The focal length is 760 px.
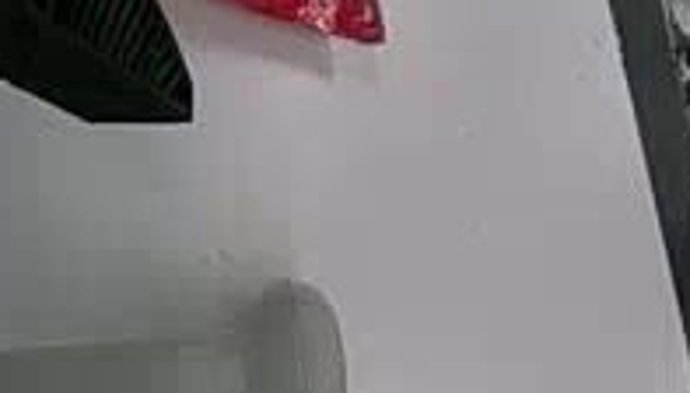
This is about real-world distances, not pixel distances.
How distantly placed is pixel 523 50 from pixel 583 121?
71 mm

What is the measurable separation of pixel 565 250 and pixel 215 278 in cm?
25.4

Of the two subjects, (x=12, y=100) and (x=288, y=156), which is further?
(x=288, y=156)

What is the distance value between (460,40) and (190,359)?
28.9 cm

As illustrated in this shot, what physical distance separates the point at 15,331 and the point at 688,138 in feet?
7.771

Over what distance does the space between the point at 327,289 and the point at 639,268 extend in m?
0.284

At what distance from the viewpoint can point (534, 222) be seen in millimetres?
473

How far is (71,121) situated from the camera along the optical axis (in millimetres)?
314

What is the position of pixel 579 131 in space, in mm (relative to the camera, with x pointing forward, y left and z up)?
(534, -168, 47)

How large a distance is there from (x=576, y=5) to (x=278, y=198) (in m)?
0.331

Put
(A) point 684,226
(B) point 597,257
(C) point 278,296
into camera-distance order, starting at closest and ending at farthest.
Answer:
(C) point 278,296 → (B) point 597,257 → (A) point 684,226

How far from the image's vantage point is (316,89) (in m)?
0.395

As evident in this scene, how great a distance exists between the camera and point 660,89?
2274mm

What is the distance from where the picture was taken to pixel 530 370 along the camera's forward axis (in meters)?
0.435

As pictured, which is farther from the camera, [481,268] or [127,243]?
[481,268]

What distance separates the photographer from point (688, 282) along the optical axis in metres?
2.082

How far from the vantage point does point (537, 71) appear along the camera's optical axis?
51.9 cm

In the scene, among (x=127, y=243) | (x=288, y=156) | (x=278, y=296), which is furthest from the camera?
(x=288, y=156)

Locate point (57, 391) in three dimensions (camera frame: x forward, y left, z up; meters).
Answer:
(0.261, 0.094, -0.065)

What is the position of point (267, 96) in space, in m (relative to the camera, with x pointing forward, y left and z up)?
(0.375, 0.035, 0.046)

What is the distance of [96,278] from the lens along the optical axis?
30.1cm

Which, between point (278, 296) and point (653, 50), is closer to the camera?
point (278, 296)

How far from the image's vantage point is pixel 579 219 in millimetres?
506
